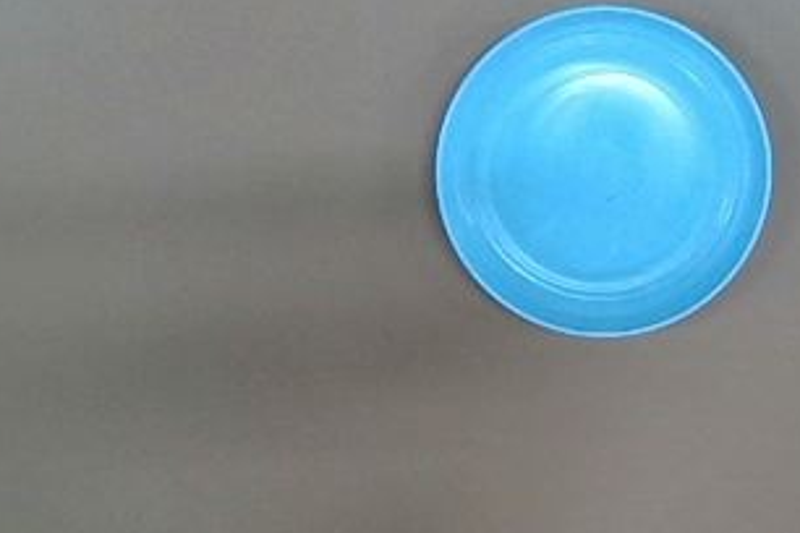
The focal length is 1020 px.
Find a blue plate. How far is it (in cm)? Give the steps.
Location: (602, 168)
Endpoints: (435, 172), (772, 172)
Size in the image = 772 - 435 = 337 px
Actual size ≈ 19.9 cm
Distance = focal length · actual size / size in the image = 1020 · 19.9 / 337 = 60.2 cm
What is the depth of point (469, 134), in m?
0.60
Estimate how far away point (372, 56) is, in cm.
61.2
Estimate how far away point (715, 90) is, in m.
0.60
